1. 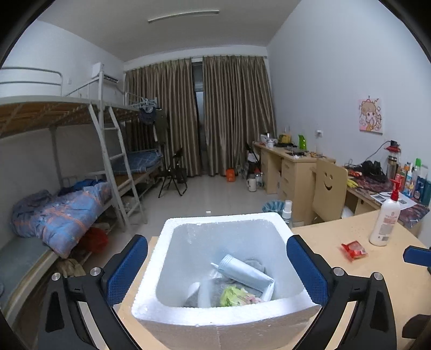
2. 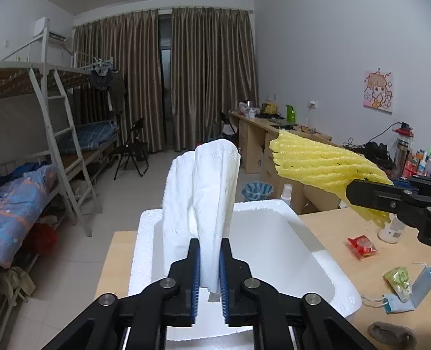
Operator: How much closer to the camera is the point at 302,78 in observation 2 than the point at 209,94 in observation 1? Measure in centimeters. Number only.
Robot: 108.8
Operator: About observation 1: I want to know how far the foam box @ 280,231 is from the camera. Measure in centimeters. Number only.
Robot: 20.7
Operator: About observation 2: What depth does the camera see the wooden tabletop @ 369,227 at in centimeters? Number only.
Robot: 42.2
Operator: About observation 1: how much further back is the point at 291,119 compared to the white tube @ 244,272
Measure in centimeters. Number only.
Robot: 223.2
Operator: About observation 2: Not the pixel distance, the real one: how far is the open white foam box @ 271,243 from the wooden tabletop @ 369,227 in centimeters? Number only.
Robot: 40.9
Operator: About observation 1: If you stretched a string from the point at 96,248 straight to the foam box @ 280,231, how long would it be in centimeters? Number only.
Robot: 167.3
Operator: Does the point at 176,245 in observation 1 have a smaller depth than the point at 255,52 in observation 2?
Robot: yes
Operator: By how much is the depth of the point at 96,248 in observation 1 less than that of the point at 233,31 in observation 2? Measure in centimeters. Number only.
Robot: 165.0
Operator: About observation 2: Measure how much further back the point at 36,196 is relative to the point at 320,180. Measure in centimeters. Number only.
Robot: 71.3
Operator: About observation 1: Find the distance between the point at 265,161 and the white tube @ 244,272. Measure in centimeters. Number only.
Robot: 243.8
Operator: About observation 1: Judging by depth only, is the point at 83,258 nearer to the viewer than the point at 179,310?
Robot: no
